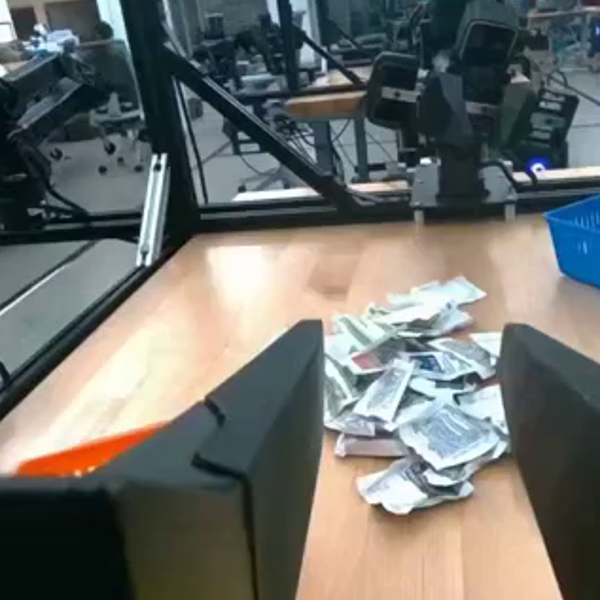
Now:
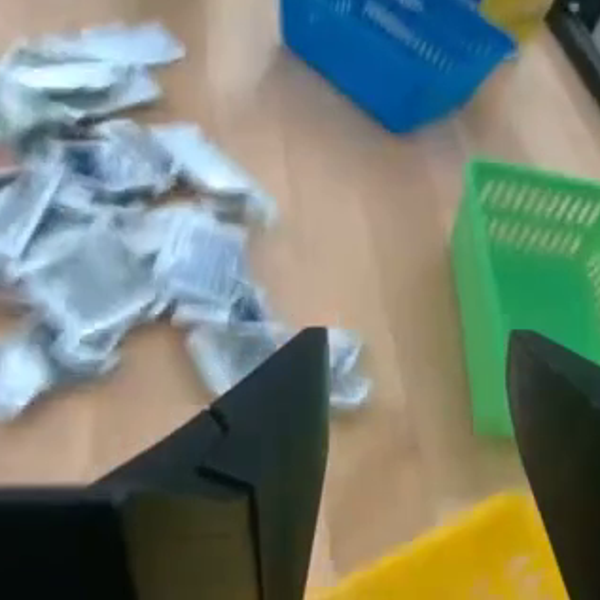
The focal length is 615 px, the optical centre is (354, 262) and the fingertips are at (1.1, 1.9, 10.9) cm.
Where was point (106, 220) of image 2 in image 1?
[448, 396]
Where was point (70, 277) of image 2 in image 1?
[429, 431]
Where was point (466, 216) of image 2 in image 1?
out of view
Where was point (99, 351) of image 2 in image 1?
[457, 479]
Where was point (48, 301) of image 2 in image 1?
[415, 446]
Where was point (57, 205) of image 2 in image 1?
[412, 389]
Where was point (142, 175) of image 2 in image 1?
[470, 367]
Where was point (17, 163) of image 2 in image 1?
[382, 366]
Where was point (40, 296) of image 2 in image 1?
[408, 442]
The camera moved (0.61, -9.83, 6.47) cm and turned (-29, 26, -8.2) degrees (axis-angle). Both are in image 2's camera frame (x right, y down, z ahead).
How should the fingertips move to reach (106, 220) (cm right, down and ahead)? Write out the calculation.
In image 1: (448, 396)
Lens distortion: small
Corrected for the turn = (448, 396) rotated by (29, -26, 8.2) degrees = (158, 63)
Shift in y = 63 - 220 = -157 px
Pixels from centre = 63 - 262 = -199 px
Depth = (focal length × move down - pixels from centre × move ahead) / shift = (615 × (-9.83) - (-199) × 6.47) / (-157) = (-6045.45 - (-1287.53)) / (-157) = -4757.92 / (-157) = 30.3 cm
Right of the camera = (x - centre x) × depth / focal length = (106 - 354) × 30.3 / 615 = -12.2 cm
Down from the camera = (y - centre y) × depth / focal length = (220 - 262) × 30.3 / 615 = -2.1 cm
From the fingertips = (right, down, depth) - fingertips = (-12.2, -2.1, 30.3) - (1.1, 1.9, 10.9) = (-13.3, -4.0, 19.4) cm
Between the fingers? no
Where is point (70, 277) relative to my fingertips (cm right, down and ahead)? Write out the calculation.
In image 1: (429, 431)
Lens distortion: small
Corrected for the turn = (429, 431) rotated by (29, -26, 8.2) degrees = (134, 96)
Shift in y = 96 - 277 = -181 px
Pixels from centre = 96 - 262 = -166 px
Depth = (focal length × move down - pixels from centre × move ahead) / shift = (615 × (-9.83) - (-166) × 6.47) / (-181) = (-6045.45 - (-1074.02)) / (-181) = -4971.43 / (-181) = 27.5 cm
Right of the camera = (x - centre x) × depth / focal length = (70 - 354) × 27.5 / 615 = -12.7 cm
Down from the camera = (y - centre y) × depth / focal length = (277 - 262) × 27.5 / 615 = 0.7 cm
From the fingertips = (right, down, depth) - fingertips = (-12.7, 0.7, 27.5) - (1.1, 1.9, 10.9) = (-13.8, -1.2, 16.6) cm
Between the fingers? no
